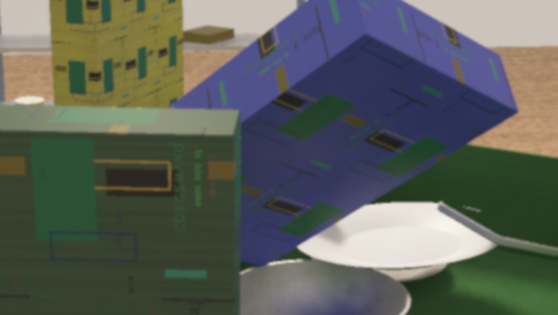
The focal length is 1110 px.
(1) I want to know how far the plate at x=396, y=239 is from the camera. Reply in plain English.
Solution: It's 111.8cm away.
(2) I want to know how far the bowl at x=319, y=311 is from the camera. Reply in plain English.
Solution: It's 104.8cm away.
(3) I want to know how far the spot at pixel x=317, y=208 is from the camera. Reply in plain English.
Solution: It's 96.8cm away.
(4) I want to know how far the phone at x=499, y=230 is from the camera. Reply in plain English.
Solution: It's 97.6cm away.
(5) I want to know how far the box at x=347, y=109 is from the camera. Reply in plain English.
Solution: It's 83.9cm away.
(6) I want to know how far the spot at pixel x=91, y=95 is from the camera. Reply in plain English.
Solution: It's 107.8cm away.
